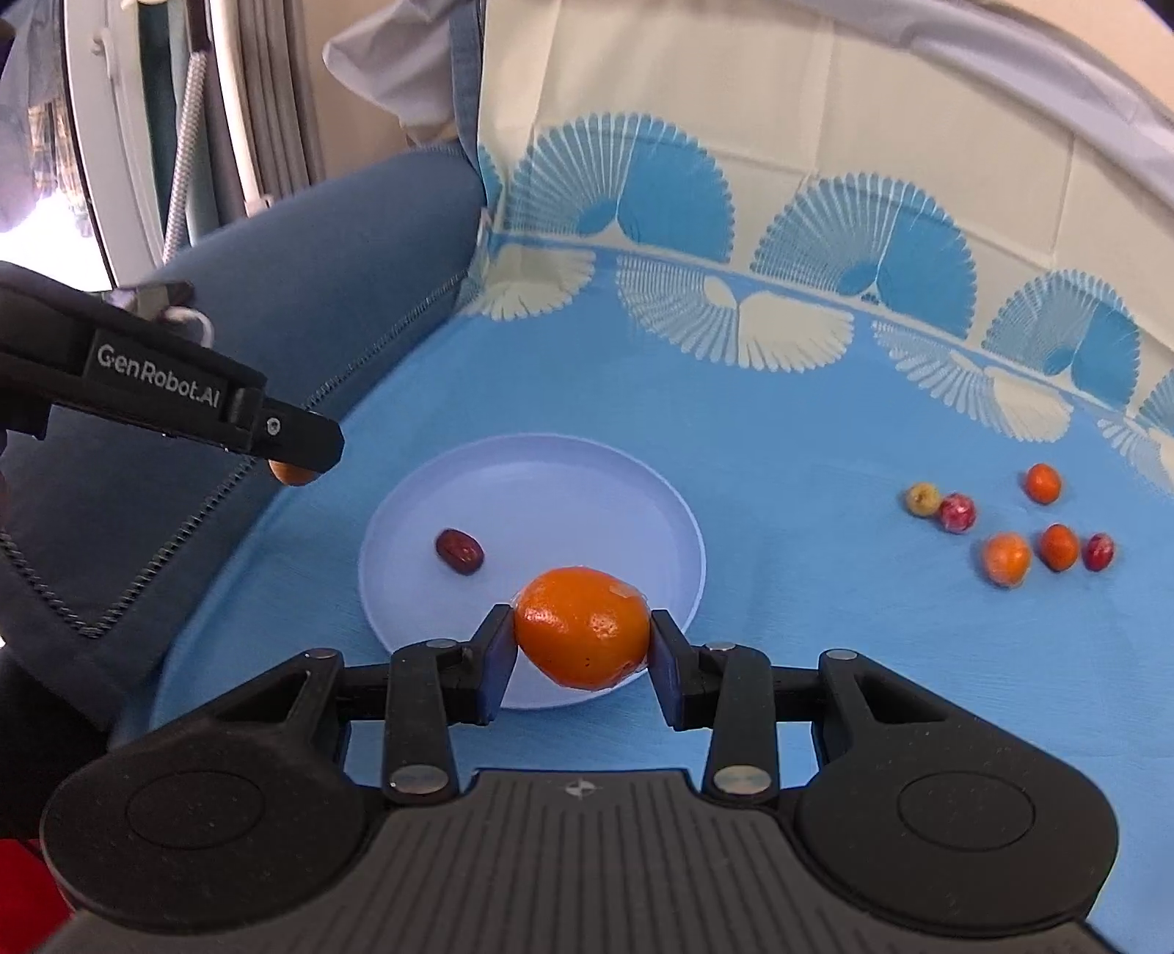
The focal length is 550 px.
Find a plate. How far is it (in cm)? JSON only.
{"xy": [544, 501], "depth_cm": 35.9}
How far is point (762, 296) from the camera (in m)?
0.566
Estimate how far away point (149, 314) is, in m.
0.242
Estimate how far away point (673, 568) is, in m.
0.316
